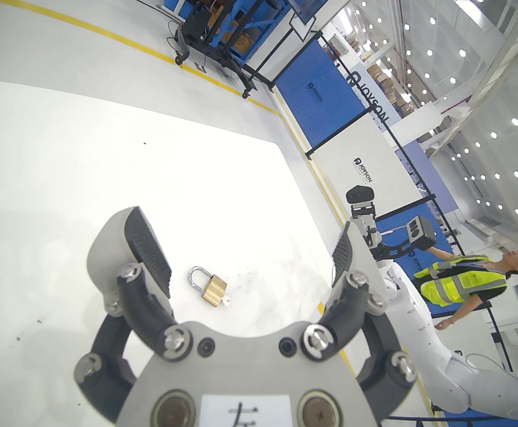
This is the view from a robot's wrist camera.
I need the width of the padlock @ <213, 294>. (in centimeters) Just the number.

4.5

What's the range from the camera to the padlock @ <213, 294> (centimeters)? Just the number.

34.3

